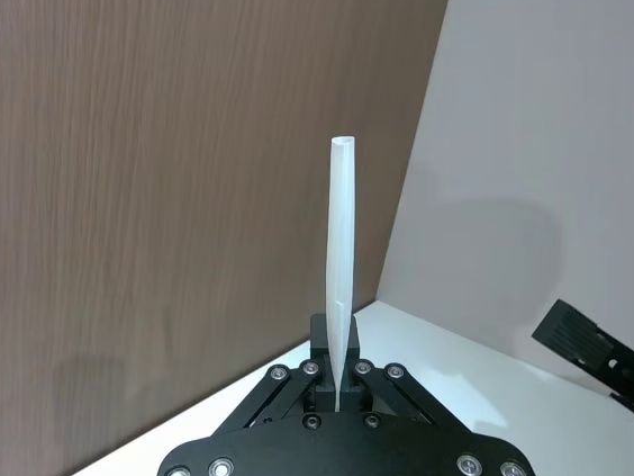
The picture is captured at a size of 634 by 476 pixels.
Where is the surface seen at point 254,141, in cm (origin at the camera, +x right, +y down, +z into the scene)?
(-6.0, -9.4, 42.7)

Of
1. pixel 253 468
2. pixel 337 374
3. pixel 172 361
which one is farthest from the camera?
pixel 172 361

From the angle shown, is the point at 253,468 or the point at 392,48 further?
the point at 392,48

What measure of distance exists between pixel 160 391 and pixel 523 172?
586 millimetres

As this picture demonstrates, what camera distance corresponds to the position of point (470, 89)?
69.6 cm

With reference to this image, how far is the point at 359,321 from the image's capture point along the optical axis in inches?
30.01

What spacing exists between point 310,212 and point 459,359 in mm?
355

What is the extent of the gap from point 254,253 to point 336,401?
1.123ft

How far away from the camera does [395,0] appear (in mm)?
557

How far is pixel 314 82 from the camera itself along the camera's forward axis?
1.556ft

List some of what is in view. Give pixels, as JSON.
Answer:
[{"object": "white straw", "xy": [341, 251]}]

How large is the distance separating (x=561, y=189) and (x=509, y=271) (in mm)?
150

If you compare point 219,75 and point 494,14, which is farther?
point 494,14

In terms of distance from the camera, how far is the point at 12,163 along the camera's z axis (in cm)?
26.0

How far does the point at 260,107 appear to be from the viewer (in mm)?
419

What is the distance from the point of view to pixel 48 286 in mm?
304

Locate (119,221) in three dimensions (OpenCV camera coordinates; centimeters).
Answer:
(-14.9, -1.3, 33.4)

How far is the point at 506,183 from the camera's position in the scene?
0.693m
